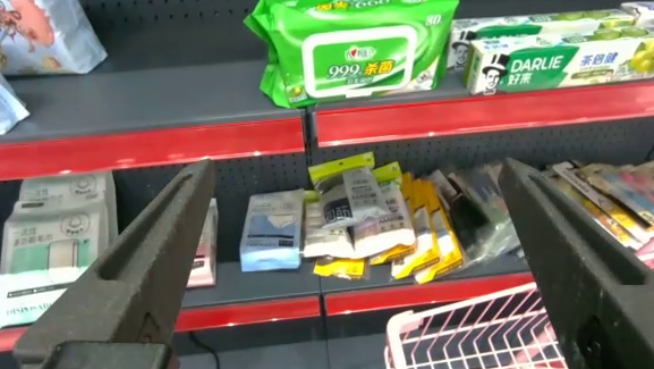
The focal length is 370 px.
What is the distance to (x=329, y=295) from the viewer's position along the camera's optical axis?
2.362 ft

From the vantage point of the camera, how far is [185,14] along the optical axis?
0.628 metres

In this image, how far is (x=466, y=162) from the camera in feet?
2.972

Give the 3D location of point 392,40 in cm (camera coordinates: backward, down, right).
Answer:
(-37.4, -14.4, 6.6)

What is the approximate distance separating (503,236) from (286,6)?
61.0 cm

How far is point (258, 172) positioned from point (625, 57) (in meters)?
0.678

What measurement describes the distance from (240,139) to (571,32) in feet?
1.312

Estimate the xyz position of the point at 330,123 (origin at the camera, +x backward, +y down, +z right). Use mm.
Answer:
(-424, -69, 5)

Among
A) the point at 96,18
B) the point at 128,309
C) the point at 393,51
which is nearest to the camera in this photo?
the point at 128,309

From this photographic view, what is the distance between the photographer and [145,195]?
0.866 m

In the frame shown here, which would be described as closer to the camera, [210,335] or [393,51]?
[393,51]

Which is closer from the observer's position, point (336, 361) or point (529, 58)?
point (529, 58)

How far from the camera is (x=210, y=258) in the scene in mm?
741

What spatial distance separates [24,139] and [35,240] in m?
0.418

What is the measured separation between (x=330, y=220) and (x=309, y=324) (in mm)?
413

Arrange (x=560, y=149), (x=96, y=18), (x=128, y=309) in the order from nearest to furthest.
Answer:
(x=128, y=309) < (x=96, y=18) < (x=560, y=149)

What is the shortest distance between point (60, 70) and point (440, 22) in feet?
1.606

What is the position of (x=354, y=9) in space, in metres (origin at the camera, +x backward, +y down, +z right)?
(-0.367, -0.171, 0.027)

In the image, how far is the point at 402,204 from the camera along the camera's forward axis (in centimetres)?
78.2

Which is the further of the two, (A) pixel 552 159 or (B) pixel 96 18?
(A) pixel 552 159

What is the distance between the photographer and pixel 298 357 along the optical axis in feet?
3.345

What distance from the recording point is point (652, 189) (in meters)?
0.832

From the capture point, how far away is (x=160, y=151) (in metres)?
0.423
